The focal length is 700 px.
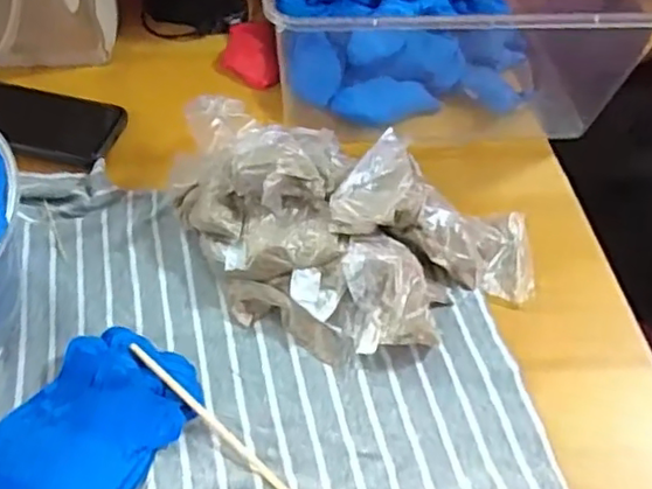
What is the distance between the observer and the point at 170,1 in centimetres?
70.6

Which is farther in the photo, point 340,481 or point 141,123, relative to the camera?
point 141,123

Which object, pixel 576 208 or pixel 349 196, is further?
pixel 576 208

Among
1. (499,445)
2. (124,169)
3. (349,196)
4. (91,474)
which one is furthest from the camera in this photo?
(124,169)

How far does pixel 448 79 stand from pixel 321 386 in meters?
0.325

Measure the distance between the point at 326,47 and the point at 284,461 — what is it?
356mm

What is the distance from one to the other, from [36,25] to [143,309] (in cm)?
27.7

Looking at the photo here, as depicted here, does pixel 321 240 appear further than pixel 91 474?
Yes

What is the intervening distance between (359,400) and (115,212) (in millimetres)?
232

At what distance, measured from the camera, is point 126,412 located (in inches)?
16.63

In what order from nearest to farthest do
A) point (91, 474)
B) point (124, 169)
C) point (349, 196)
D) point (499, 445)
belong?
1. point (91, 474)
2. point (499, 445)
3. point (349, 196)
4. point (124, 169)

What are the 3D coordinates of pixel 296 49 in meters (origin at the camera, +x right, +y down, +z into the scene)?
(-0.027, -0.171, 0.602)

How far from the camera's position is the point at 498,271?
52.8 centimetres

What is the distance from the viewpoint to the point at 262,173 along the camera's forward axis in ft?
1.583

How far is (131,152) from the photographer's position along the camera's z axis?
0.574 metres

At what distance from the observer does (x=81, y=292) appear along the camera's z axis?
483 mm

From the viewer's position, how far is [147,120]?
60.2cm

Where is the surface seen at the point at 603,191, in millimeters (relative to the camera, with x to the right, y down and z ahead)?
(462, -92, 1233)

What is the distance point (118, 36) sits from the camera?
26.69 inches

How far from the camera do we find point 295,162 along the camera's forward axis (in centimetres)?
48.7

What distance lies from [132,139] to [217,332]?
210 mm

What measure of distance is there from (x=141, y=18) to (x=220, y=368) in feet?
1.388

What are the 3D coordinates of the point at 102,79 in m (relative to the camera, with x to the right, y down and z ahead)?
(-0.213, -0.156, 0.635)
